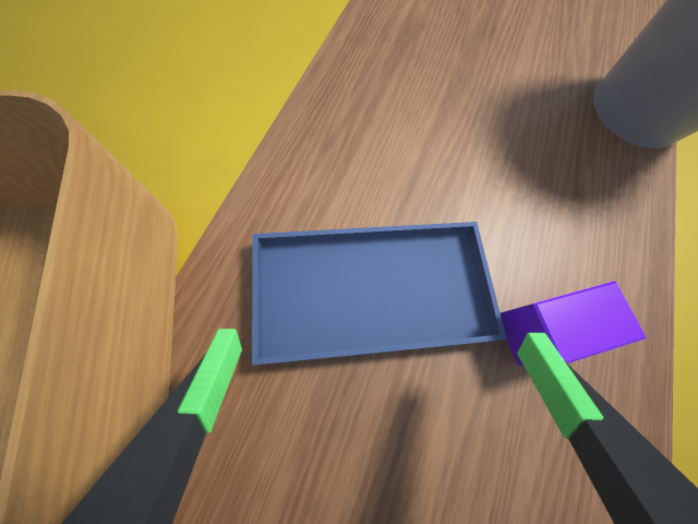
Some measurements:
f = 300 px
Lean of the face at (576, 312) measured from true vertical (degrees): 90
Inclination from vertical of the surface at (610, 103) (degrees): 7
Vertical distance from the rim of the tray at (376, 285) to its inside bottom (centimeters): 0.8
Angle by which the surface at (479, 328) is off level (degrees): 0
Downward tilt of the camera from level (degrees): 71
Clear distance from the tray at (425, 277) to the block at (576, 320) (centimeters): 0.4
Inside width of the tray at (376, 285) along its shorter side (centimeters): 5.3
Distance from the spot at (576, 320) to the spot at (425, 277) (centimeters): 6.2
